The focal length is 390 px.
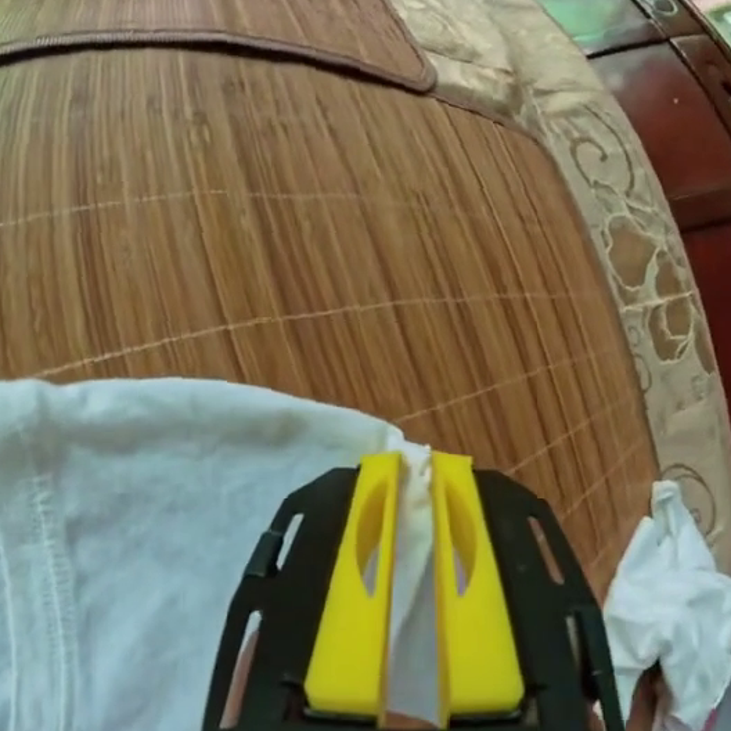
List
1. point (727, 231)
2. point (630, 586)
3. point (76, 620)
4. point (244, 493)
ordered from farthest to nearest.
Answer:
point (727, 231)
point (630, 586)
point (244, 493)
point (76, 620)

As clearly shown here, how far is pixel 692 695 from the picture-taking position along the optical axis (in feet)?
0.719

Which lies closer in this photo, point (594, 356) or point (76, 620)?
point (76, 620)

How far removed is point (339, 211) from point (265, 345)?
0.108m

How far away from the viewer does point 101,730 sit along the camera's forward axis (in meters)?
0.088

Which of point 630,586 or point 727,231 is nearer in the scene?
point 630,586

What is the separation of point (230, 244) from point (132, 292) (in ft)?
0.185

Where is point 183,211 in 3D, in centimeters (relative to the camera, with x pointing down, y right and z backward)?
(-8.3, -9.3, -18.9)

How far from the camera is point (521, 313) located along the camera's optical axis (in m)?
0.328

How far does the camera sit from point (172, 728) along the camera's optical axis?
4.03 inches

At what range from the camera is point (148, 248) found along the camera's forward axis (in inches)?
6.85

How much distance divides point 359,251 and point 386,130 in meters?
0.137

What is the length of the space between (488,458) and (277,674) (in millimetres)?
225

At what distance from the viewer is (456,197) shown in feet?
1.061

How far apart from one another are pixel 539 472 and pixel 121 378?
0.288 m

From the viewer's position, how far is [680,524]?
0.385m

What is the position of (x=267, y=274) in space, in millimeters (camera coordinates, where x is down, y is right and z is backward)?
(-49, -51, -205)

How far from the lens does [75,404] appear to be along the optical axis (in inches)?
4.94

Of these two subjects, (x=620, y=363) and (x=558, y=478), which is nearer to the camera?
(x=558, y=478)

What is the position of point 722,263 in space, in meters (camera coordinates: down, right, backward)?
(-0.215, 0.576, -0.482)

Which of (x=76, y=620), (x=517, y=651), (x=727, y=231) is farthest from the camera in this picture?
(x=727, y=231)

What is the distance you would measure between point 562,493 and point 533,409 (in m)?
0.080

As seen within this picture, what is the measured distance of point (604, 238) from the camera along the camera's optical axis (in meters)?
0.483
